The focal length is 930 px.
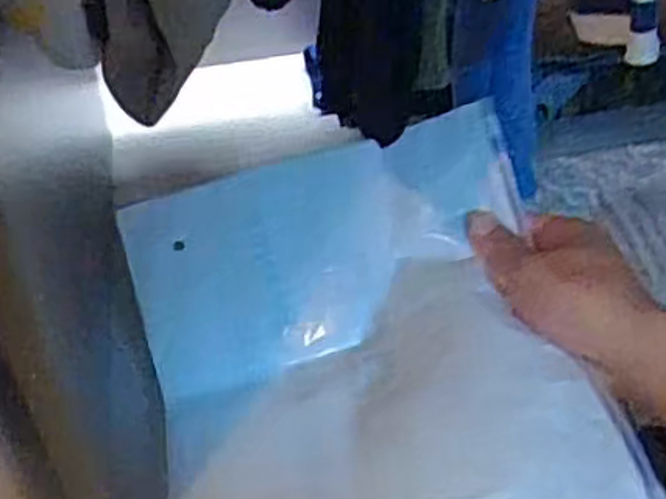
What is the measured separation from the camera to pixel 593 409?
1.486ft

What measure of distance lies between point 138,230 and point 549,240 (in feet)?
0.840

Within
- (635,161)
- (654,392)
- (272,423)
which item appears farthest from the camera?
(635,161)

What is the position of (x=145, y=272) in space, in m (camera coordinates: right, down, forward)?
(-0.119, 0.014, 0.584)

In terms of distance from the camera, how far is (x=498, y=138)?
22.57 inches

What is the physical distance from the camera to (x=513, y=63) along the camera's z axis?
0.584m

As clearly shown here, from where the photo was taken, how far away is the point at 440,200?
0.580m

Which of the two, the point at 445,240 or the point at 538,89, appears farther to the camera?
the point at 538,89

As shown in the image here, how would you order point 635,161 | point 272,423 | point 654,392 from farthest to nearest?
point 635,161 → point 272,423 → point 654,392

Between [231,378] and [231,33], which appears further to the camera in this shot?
[231,33]

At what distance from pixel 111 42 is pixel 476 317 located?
250mm

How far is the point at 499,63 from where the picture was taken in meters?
0.574

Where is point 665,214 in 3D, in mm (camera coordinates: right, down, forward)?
(258, -27, 735)

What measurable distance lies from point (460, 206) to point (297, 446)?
0.180 m

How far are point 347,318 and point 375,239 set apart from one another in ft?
0.179

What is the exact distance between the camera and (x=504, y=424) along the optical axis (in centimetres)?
46.6

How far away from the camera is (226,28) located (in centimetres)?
83.9

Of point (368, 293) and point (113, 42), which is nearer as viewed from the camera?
point (113, 42)

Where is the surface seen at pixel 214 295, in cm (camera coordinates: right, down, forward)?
(-7.5, 2.9, 58.3)

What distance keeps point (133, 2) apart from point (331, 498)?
274mm

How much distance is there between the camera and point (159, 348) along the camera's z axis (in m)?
0.572

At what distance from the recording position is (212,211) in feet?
1.969

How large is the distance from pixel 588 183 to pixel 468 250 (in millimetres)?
246
